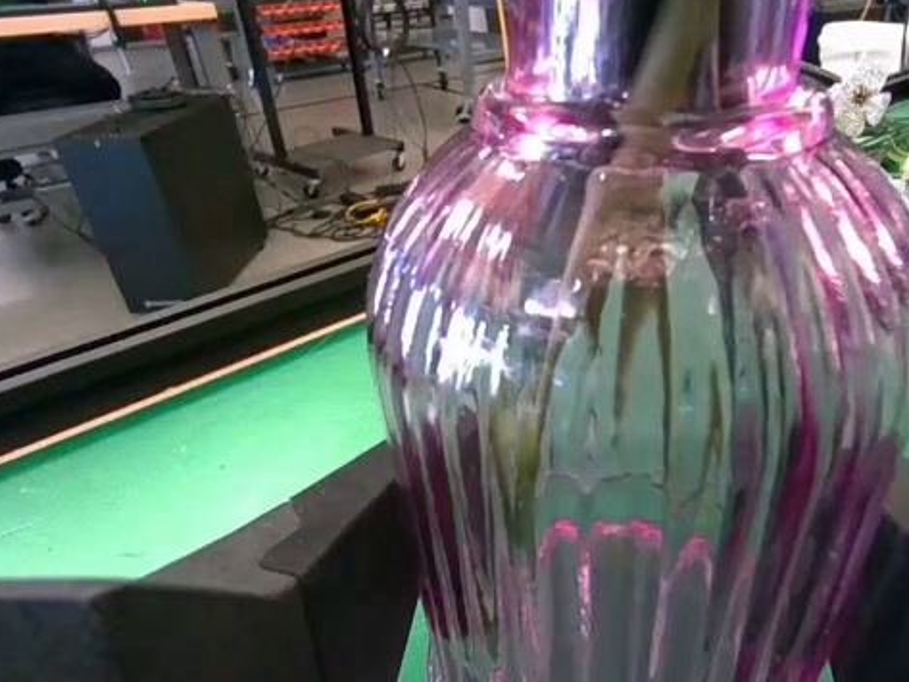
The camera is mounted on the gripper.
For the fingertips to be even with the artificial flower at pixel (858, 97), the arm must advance 25.8 centimetres.
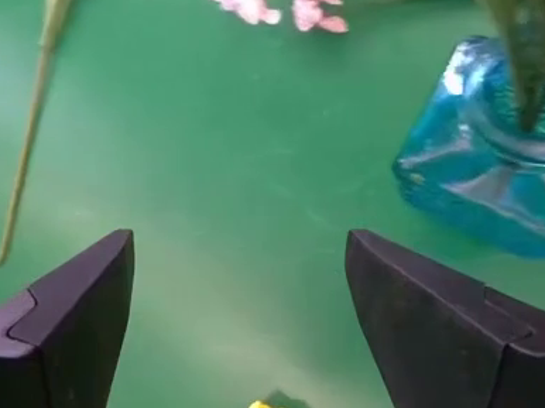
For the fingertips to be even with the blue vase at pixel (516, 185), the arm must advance 4.6 centimetres.
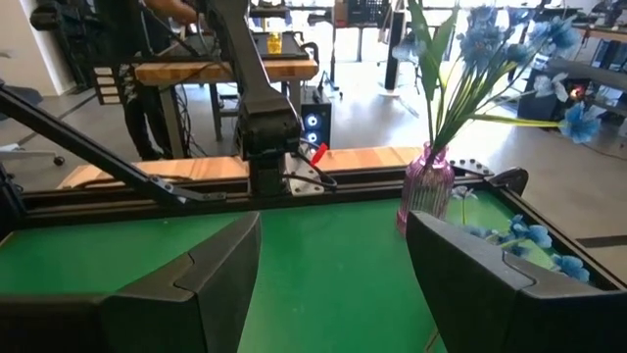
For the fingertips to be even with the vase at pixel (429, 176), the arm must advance 26.9 centimetres.
